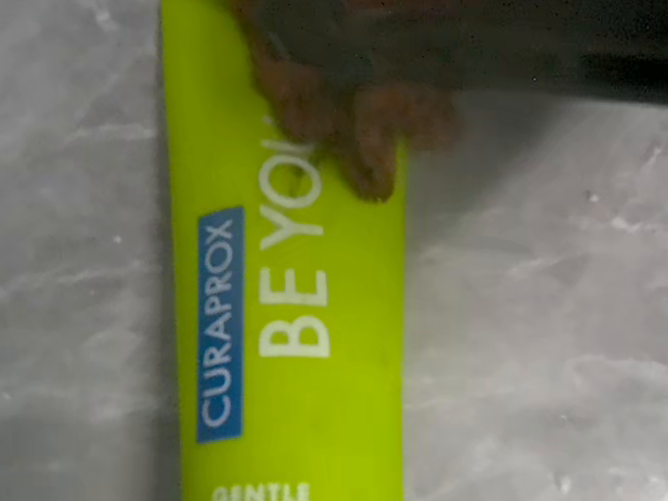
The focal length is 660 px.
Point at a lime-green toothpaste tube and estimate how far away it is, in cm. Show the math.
Location: (292, 446)
Edge pixels: (180, 430), (402, 426)
Size in the image = sqrt((402 - 180)^2 + (430 - 426)^2) = 222 px
Actual size ≈ 3.2 cm
Distance = focal length * actual size / size in the image = 660 * 3.2 / 222 = 9.5 cm
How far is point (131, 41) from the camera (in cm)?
12.0
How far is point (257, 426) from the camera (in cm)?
8.9
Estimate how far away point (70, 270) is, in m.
0.11
